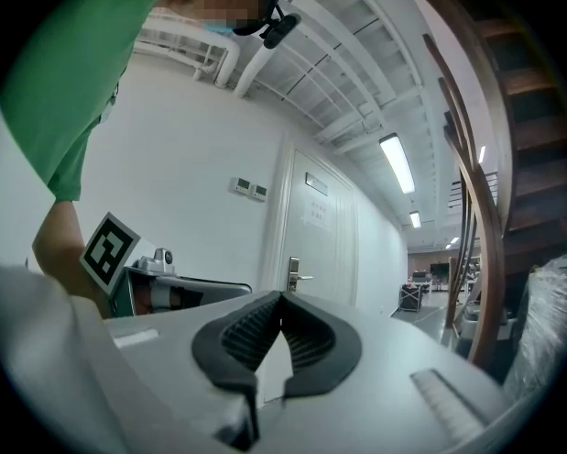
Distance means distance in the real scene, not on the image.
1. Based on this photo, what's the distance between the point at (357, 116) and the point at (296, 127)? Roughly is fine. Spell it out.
Twenty-one inches.
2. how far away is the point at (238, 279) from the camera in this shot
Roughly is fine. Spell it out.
Twenty-six inches.
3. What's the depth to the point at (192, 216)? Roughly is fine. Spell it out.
Twenty-two inches.
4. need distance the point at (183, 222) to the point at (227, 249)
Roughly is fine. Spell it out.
Nine inches.
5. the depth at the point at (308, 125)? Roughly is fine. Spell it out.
Forty-seven inches.
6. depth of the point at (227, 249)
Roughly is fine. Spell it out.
Twenty-five inches.
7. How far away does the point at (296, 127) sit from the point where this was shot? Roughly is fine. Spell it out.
Forty-two inches.
